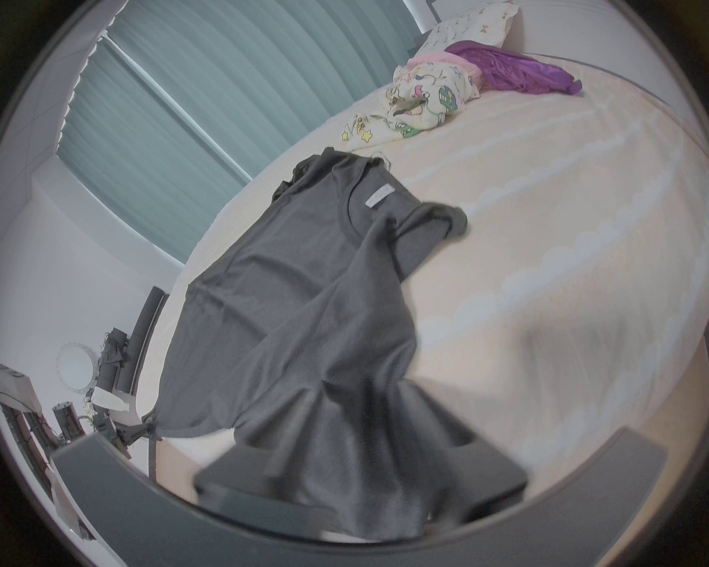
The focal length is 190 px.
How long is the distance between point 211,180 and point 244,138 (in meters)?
0.501

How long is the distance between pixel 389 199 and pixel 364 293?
0.339 feet

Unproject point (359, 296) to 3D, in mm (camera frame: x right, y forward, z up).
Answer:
(4, 132, -9)

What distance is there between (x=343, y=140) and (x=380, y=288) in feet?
1.284

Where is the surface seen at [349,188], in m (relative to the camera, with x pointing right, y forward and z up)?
(-0.006, 0.226, 0.119)

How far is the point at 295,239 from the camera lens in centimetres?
22.8

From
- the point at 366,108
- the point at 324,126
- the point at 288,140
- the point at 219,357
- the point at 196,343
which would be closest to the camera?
the point at 219,357

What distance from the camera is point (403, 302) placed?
122 mm

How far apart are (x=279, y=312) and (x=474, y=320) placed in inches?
6.19

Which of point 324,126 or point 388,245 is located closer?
point 388,245

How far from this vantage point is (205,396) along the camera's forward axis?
0.176 meters

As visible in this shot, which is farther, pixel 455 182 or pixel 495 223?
pixel 455 182

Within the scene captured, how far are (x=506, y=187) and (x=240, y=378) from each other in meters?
0.284

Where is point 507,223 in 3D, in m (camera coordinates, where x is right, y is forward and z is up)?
(0.104, 0.105, 0.041)

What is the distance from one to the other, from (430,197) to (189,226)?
2412 mm

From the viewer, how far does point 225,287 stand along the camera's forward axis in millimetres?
285

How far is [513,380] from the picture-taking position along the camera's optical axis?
67 millimetres

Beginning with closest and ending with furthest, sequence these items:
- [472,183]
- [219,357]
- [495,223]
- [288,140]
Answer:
1. [495,223]
2. [472,183]
3. [219,357]
4. [288,140]

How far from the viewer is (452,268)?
0.113 metres

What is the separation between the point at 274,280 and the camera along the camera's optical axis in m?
0.205

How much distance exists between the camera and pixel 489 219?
11.4 cm

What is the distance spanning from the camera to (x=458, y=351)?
3.46 inches

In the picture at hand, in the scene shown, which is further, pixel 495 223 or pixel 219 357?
pixel 219 357
